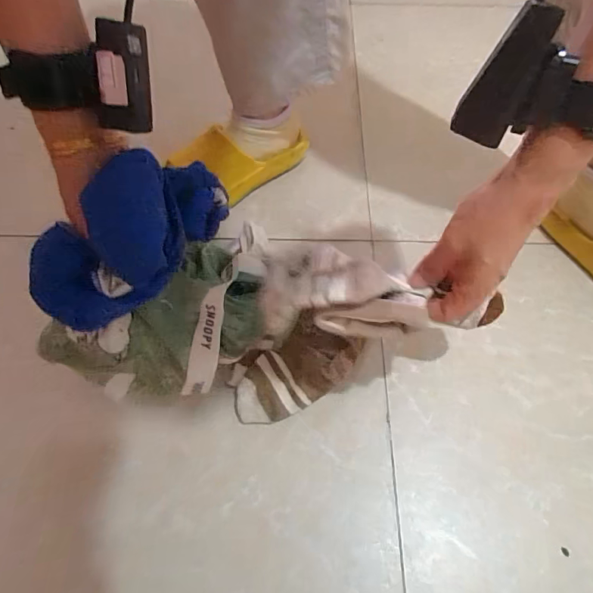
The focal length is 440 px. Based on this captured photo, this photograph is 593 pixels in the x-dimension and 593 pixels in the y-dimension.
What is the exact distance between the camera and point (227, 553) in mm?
377

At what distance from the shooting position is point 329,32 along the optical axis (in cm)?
46.8

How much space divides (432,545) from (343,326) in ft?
0.715

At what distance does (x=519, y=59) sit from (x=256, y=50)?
29.4 cm

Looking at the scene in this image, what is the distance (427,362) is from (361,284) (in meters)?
0.199

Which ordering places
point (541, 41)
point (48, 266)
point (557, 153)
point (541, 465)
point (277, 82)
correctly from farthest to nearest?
point (277, 82)
point (541, 465)
point (48, 266)
point (557, 153)
point (541, 41)

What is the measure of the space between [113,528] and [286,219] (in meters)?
0.385

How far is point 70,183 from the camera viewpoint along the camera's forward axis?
1.084ft

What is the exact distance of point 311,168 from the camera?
0.626 m

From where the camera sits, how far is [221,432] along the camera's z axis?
0.427m

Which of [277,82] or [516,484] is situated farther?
[277,82]

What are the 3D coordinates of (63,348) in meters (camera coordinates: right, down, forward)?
(-0.212, 0.047, 0.398)

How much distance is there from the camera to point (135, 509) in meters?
0.394

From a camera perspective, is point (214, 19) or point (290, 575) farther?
point (214, 19)

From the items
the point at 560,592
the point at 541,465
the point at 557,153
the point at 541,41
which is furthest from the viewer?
the point at 541,465

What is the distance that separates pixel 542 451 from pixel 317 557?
240 mm

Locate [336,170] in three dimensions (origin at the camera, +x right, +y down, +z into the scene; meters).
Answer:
(0.057, -0.181, 0.627)

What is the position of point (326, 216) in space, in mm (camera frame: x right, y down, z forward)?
(39, -105, 575)

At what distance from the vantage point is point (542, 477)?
414mm

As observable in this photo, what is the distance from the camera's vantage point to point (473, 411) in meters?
0.440

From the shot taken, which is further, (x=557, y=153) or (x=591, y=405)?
(x=591, y=405)

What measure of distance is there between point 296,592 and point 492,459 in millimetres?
215

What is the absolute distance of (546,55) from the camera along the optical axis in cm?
22.1
